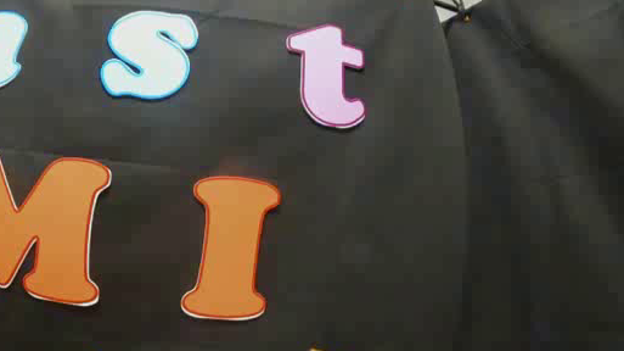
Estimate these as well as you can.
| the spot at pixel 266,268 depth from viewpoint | 780 millimetres. |
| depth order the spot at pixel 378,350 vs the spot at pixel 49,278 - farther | The spot at pixel 378,350. |
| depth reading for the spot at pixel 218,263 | 744 millimetres. |
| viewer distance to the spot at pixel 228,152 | 793 millimetres. |
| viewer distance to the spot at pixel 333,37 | 953 millimetres. |
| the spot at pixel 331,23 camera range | 971 millimetres. |
